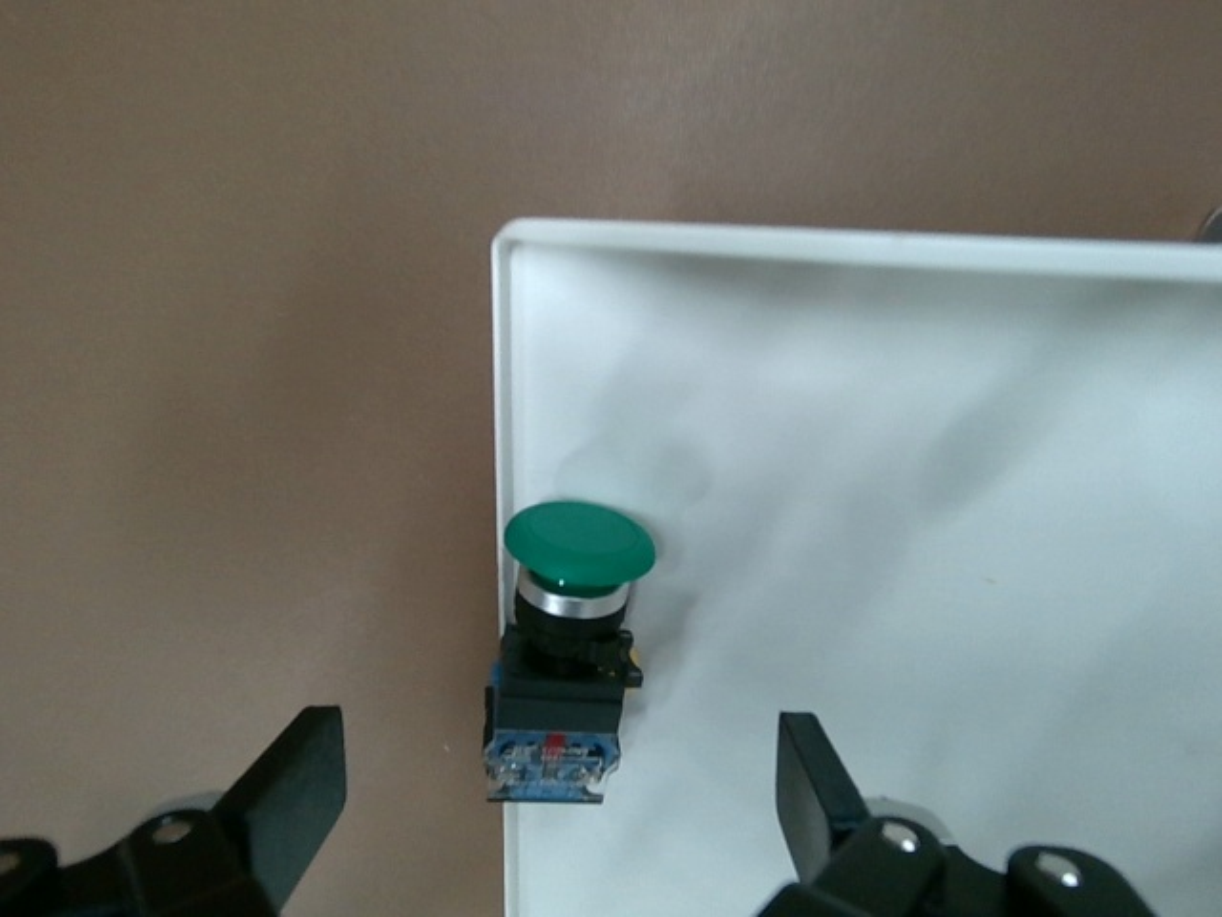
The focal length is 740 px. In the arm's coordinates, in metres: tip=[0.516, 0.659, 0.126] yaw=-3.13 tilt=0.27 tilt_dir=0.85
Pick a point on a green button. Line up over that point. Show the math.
Green button: at (566, 642)
Spot straight below the gripper: (588, 672)
Gap right in the image ≈ -0.005 m
Gap up in the image ≈ 0.009 m
Image right, in the arm's axes = (cos(yaw), sin(yaw)) = (cos(-3.13), sin(-3.13)) = (-1.000, -0.012)
Image up, in the arm's axes = (-sin(yaw), cos(yaw)) = (0.012, -1.000)
Move = gap right * image right + gap up * image up = -0.005 * (-1.000, -0.012) + 0.009 * (0.012, -1.000) = (0.005, -0.009) m
New position = tip + move = (0.516, 0.659) + (0.005, -0.009) = (0.521, 0.650) m
Length of the move = sqrt(0.005^2 + (-0.009)^2) = 0.010 m
Lined up already (within 0.02 m)? 0.010 < 0.02, so yes
